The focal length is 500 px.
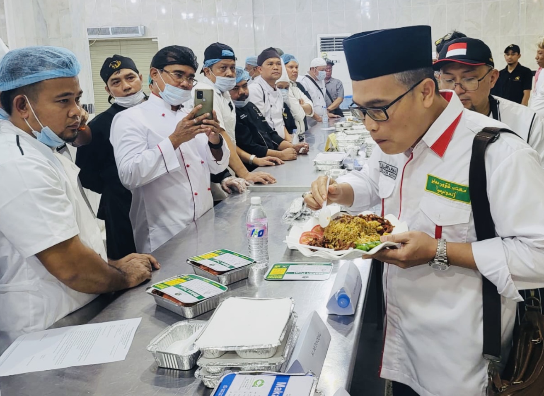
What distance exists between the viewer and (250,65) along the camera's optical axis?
262 inches

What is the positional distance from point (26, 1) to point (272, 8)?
594 centimetres

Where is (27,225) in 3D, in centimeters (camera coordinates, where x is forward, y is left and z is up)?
(152, 74, -8)

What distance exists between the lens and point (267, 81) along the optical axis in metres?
5.13

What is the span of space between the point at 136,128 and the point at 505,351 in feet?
6.63

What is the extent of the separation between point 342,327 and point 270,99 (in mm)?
3840

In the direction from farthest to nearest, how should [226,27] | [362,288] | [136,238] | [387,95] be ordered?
[226,27] > [136,238] > [362,288] > [387,95]

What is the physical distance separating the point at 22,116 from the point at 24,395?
95 cm

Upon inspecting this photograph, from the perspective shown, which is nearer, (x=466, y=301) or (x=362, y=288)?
(x=466, y=301)

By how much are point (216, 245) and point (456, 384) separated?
122 centimetres

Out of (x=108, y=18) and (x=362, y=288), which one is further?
(x=108, y=18)

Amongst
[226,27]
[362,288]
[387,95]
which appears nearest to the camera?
[387,95]

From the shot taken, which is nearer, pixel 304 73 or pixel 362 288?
pixel 362 288

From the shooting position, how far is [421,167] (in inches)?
58.2

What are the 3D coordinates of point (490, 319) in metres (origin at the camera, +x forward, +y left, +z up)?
(1.41, -0.62, -0.34)

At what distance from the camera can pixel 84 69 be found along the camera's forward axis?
497 cm

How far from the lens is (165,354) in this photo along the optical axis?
128 cm

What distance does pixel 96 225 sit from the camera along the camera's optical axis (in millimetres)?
1883

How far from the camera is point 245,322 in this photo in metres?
1.32

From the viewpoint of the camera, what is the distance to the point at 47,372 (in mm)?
1325

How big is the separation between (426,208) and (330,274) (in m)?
0.57

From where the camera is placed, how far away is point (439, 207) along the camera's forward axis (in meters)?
1.42

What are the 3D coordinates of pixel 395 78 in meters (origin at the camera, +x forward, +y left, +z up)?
(1.36, -0.34, 0.32)
